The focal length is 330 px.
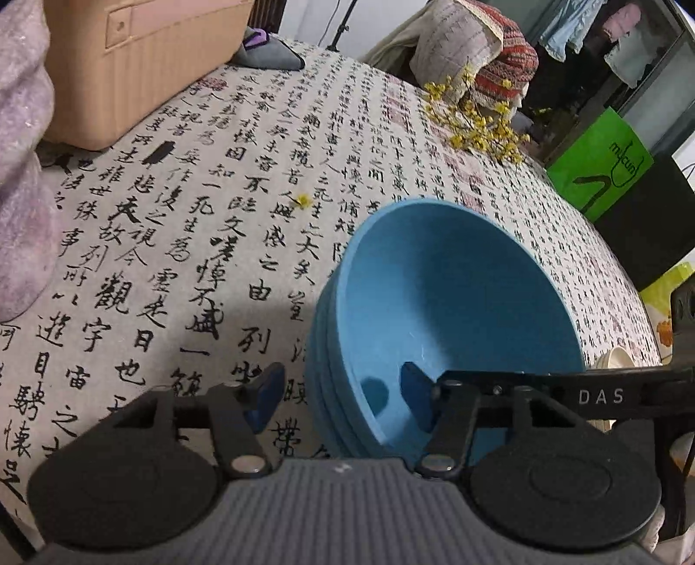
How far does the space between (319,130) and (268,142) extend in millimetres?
80

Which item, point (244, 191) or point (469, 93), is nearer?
point (244, 191)

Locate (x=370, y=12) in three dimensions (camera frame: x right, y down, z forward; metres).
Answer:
(0.135, -1.476, 1.264)

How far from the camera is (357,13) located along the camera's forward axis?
126.6 centimetres

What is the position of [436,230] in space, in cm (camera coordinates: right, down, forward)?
(5.0, -3.2, 17.1)

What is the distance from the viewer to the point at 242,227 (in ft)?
0.817

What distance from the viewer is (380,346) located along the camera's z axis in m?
0.174

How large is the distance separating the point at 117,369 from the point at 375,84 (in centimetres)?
61.2

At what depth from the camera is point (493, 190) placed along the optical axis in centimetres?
48.1

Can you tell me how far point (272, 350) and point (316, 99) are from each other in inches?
14.70

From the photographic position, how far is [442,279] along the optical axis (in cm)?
18.8

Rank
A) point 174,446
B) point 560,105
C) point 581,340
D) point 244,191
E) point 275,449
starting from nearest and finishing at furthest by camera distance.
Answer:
point 174,446 → point 275,449 → point 244,191 → point 581,340 → point 560,105

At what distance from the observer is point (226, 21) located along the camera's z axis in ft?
0.916

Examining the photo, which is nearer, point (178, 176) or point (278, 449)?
point (278, 449)

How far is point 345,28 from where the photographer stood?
132.5 centimetres

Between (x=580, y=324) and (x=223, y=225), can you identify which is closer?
(x=223, y=225)

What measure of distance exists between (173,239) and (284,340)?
112 mm

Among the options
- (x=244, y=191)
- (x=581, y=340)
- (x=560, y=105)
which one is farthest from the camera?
(x=560, y=105)

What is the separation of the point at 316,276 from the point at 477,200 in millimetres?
303

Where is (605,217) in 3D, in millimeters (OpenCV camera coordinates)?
(738, -202, 686)

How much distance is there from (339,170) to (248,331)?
21.0 centimetres

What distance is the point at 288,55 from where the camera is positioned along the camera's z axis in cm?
43.9

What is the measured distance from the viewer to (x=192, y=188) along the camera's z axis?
246 mm
